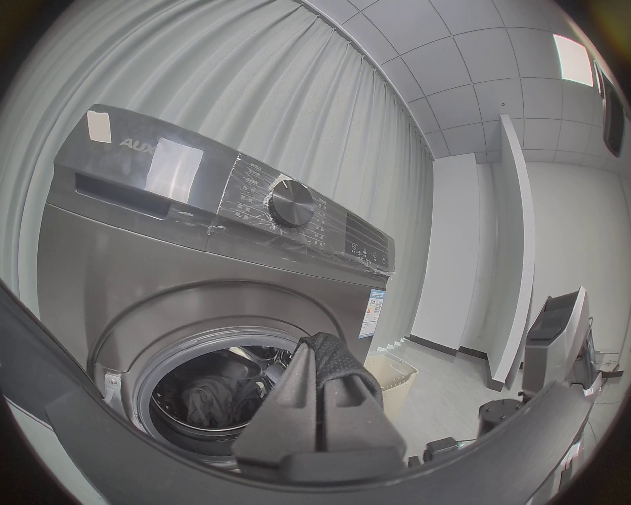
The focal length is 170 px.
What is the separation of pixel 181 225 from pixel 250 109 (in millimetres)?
845

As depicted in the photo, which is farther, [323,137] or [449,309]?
[449,309]

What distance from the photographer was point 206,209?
0.498 ft

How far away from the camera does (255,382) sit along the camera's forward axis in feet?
1.492

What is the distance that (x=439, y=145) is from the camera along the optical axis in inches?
84.16

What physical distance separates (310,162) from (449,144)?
2.781 metres

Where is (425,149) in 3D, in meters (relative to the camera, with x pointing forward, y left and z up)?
(2.200, -1.782, 1.655)

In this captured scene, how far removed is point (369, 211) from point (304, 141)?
0.659m

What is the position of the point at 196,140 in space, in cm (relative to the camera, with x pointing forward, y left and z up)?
(14.6, 13.3, 12.4)

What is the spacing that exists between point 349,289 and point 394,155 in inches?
66.66

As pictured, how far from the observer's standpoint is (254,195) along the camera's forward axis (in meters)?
0.188

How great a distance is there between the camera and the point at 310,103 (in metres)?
0.851

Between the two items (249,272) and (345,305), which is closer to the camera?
(249,272)

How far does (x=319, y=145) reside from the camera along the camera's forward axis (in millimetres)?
910

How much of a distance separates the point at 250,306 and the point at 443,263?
2.607m

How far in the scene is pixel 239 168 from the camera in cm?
17.8

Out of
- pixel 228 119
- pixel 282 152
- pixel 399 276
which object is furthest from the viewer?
pixel 399 276

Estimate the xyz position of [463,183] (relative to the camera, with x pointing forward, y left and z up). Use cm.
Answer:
(199.5, -228.4, 104.5)

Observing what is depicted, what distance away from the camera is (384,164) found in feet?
4.361

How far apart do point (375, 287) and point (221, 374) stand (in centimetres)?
53.0

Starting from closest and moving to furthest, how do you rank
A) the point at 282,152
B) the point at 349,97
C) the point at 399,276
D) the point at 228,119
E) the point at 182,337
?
1. the point at 182,337
2. the point at 228,119
3. the point at 282,152
4. the point at 349,97
5. the point at 399,276

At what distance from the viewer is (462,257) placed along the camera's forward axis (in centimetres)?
185.8

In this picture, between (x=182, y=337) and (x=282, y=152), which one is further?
(x=282, y=152)
